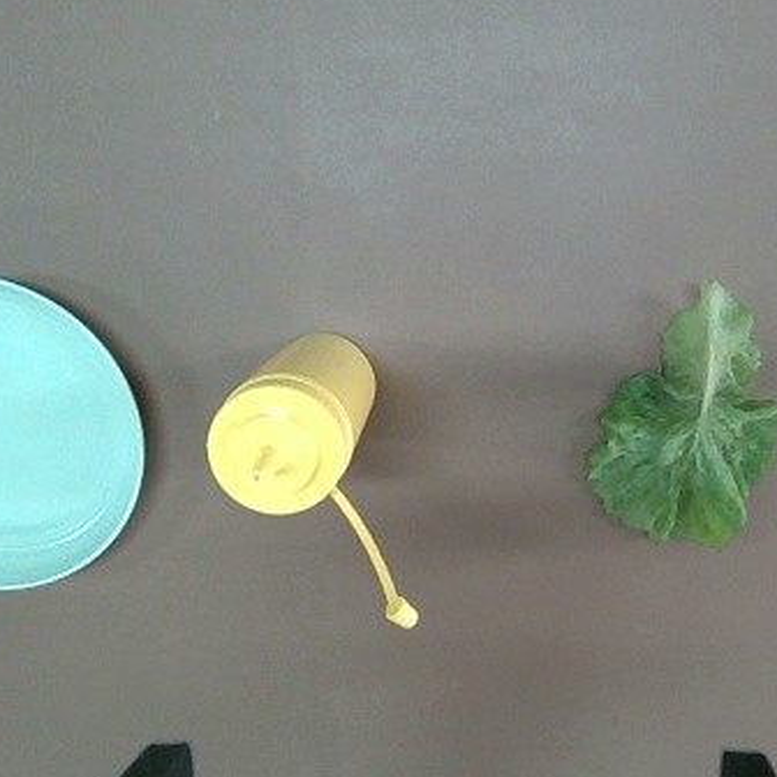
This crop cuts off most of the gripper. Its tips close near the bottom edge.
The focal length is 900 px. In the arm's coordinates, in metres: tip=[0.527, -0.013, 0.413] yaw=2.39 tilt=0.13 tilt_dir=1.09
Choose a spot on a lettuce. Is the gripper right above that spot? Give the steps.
Lettuce: pixel (685, 449)
Where the gripper would land: (477, 388)
Error right in the picture ~ 0.132 m
Error up in the picture ~ -0.040 m
Picture right, in the arm's axes = (cos(yaw), sin(yaw)) = (cos(2.39), sin(2.39)) = (-0.731, 0.683)
Picture up, in the arm's axes = (-sin(yaw), cos(yaw)) = (-0.683, -0.731)
Move = error right * picture right + error up * picture up = 0.132 * (-0.731, 0.683) + (-0.040) * (-0.683, -0.731) = (-0.069, 0.119) m
New position = tip + move = (0.527, -0.013) + (-0.069, 0.119) = (0.458, 0.106) m
Distance to move = sqrt((-0.069)**2 + 0.119**2) = 0.138 m
Lined up (within 0.02 m)? 0.138 >= 0.02, so no
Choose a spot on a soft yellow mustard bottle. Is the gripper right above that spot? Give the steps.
Soft yellow mustard bottle: pixel (290, 426)
Where the gripper would land: (477, 388)
Error right in the picture ~ -0.082 m
Error up in the picture ~ 0.013 m (measured in the arm's xy plane; from this camera angle, the point appears below the landing spot)
Picture right, in the arm's axes = (cos(yaw), sin(yaw)) = (cos(2.39), sin(2.39)) = (-0.731, 0.683)
Picture up, in the arm's axes = (-sin(yaw), cos(yaw)) = (-0.683, -0.731)
Move = error right * picture right + error up * picture up = -0.082 * (-0.731, 0.683) + 0.013 * (-0.683, -0.731) = (0.051, -0.066) m
New position = tip + move = (0.527, -0.013) + (0.051, -0.066) = (0.578, -0.079) m
Distance to move = sqrt(0.051**2 + (-0.066)**2) = 0.083 m
Lined up (within 0.02 m)? 0.083 >= 0.02, so no
